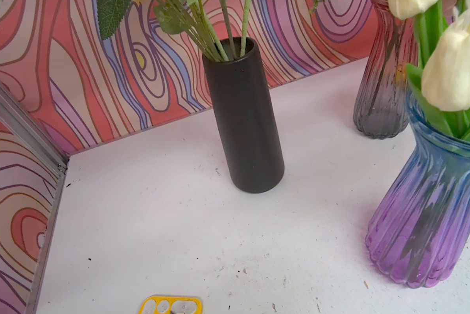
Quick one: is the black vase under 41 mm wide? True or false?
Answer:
False
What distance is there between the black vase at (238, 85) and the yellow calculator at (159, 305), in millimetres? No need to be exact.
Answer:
289 mm
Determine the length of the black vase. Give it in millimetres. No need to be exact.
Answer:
201 mm
